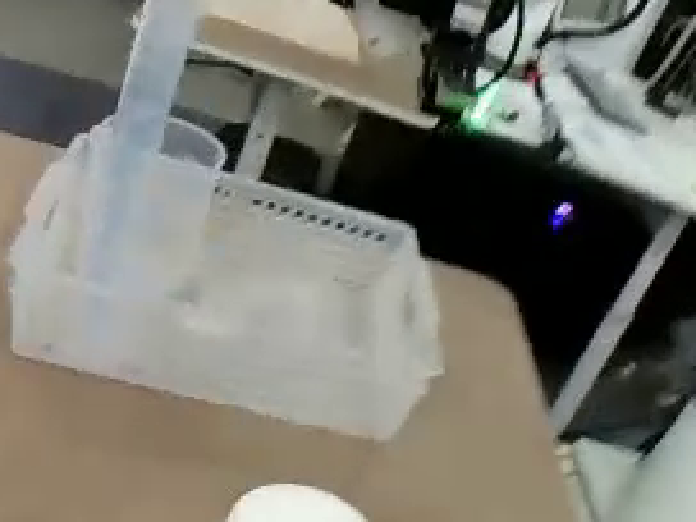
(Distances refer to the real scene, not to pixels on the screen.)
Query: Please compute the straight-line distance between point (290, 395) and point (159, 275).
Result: 185 millimetres.
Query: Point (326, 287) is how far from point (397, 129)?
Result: 1288 millimetres.
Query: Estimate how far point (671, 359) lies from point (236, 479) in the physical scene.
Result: 2460 millimetres.
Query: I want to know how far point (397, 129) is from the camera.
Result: 2033 millimetres.
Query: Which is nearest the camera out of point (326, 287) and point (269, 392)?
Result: Point (269, 392).
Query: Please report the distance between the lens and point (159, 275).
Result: 727 millimetres.
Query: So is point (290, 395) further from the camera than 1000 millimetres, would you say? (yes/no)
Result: No.
